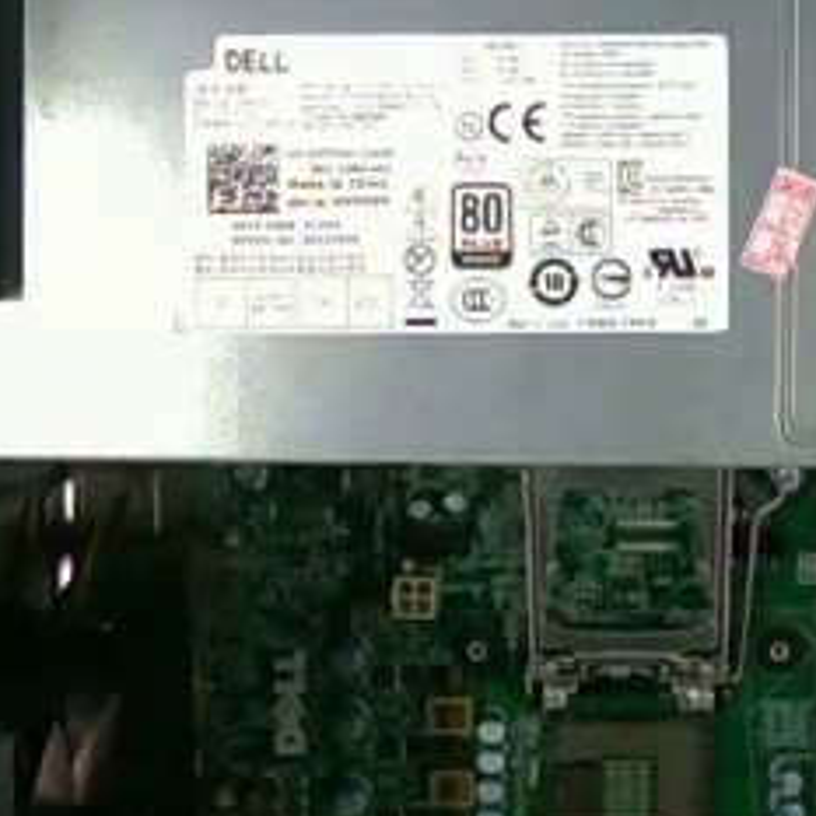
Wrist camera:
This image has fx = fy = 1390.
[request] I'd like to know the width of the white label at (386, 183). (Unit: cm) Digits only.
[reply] 4.2
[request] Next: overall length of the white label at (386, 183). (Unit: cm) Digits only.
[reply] 7.7
